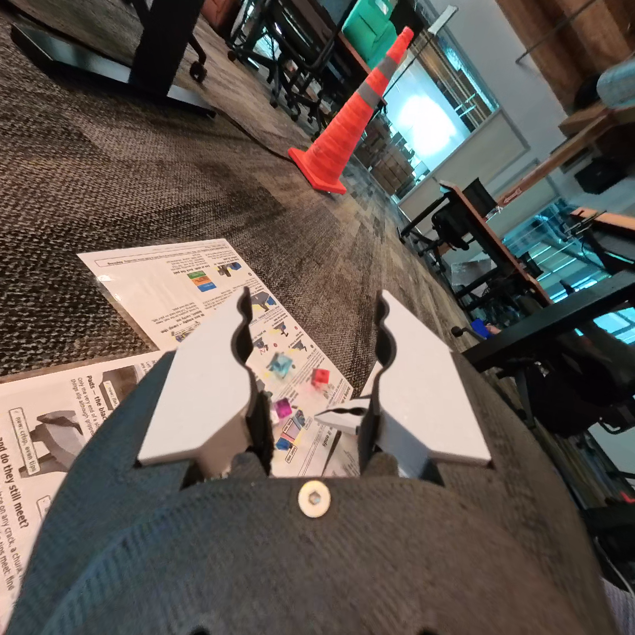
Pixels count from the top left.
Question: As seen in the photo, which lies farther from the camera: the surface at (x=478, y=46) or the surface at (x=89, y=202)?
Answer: the surface at (x=478, y=46)

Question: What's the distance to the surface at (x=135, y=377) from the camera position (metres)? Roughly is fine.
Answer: 0.3 m

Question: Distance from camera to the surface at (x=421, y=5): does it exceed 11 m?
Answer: no

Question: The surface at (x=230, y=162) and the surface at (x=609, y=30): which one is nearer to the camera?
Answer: the surface at (x=230, y=162)

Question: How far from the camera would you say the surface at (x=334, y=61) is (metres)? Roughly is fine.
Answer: 2.5 m

